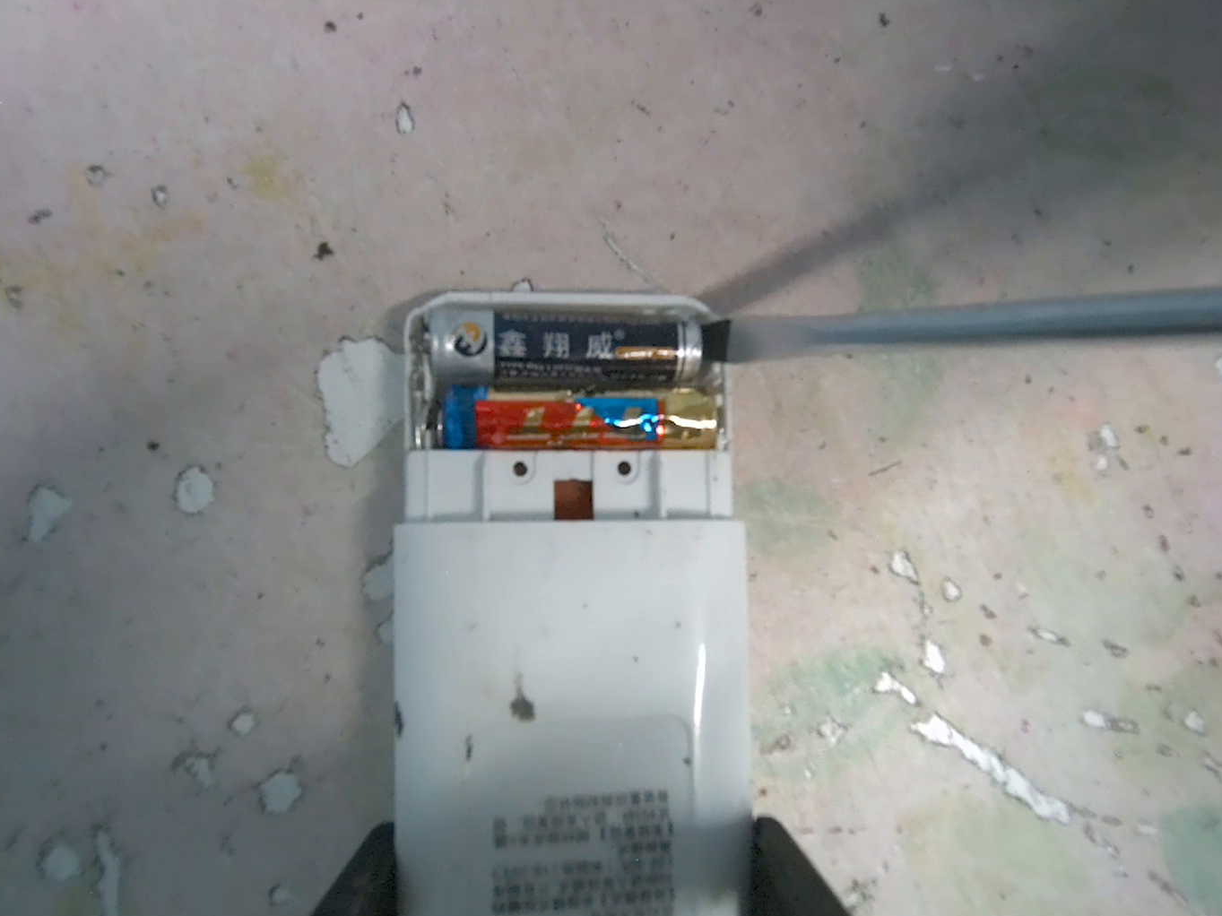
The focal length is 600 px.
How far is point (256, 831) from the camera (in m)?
0.10
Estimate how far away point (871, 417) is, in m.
0.11
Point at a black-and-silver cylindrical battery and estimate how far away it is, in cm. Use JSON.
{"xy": [526, 346], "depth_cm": 9.7}
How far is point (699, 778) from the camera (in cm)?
8.8
